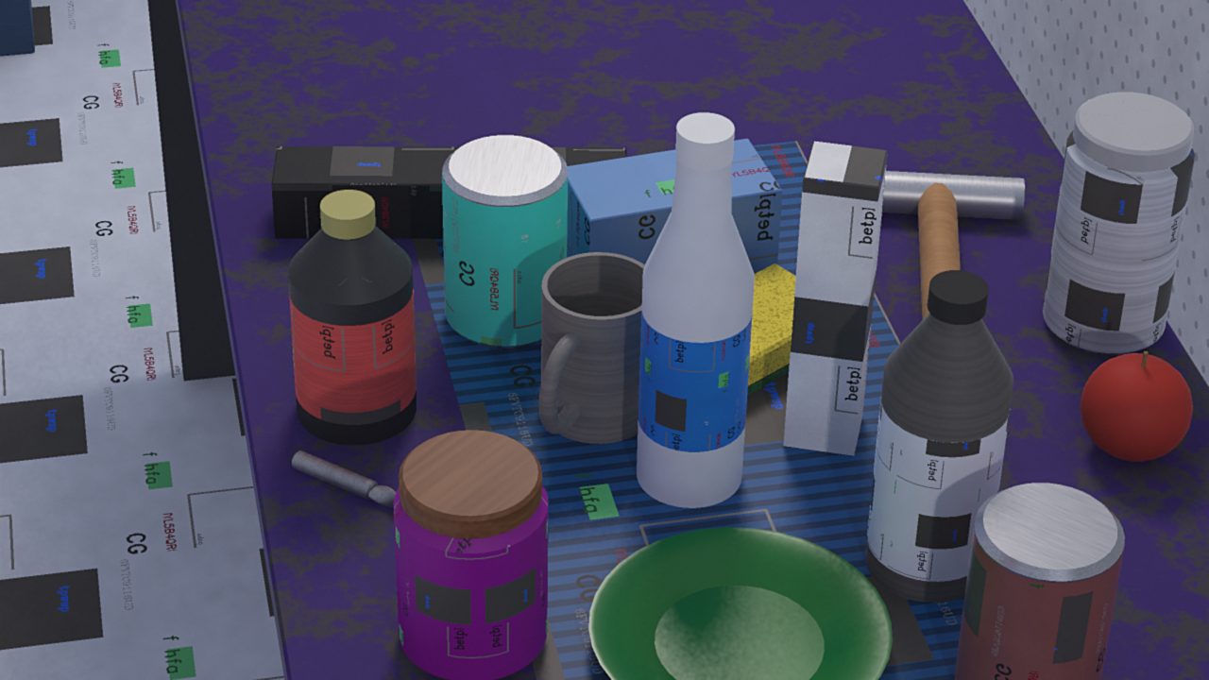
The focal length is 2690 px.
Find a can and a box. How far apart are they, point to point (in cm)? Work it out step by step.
Can: at (502, 236), depth ≈ 156.8 cm
Box: at (834, 296), depth ≈ 148.1 cm
Offset across the image ≈ 19.0 cm
Depth offset = 156.8 − 148.1 = 8.7 cm
Total distance = √(offset across the image² + depth offset²) = √(19.0² + 8.7²) = 20.9 cm
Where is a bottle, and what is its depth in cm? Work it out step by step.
Position in the image: (352, 327)
Edge pixels: (346, 190), (358, 444)
Size in the image = √((358 − 346)² + (444 − 190)²) = 254 px
True size ≈ 15.1 cm
Distance = focal length × true size ÷ size in the image = 2690 × 15.1 ÷ 254 = 159.9 cm
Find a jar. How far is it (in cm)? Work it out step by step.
Position in the image: (471, 555)
Edge pixels: (396, 554), (547, 554)
Size in the image = 547 − 396 = 151 px
True size ≈ 7.6 cm
Distance = focal length × true size ÷ size in the image = 2690 × 7.6 ÷ 151 = 135.4 cm
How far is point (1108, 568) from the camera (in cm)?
130.9
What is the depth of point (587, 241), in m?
1.624
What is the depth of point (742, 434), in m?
1.499
